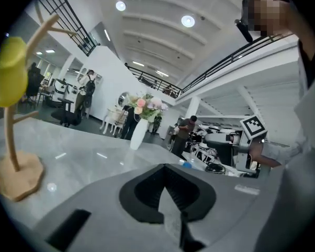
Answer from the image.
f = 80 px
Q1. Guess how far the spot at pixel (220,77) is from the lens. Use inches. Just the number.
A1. 59

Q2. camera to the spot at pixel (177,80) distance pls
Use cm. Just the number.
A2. 779

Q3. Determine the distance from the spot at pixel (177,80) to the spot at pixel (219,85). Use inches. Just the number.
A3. 293

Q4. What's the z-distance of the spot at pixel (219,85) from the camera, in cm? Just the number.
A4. 151

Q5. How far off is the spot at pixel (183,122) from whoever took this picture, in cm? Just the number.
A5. 207

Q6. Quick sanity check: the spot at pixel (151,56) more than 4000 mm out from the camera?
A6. yes

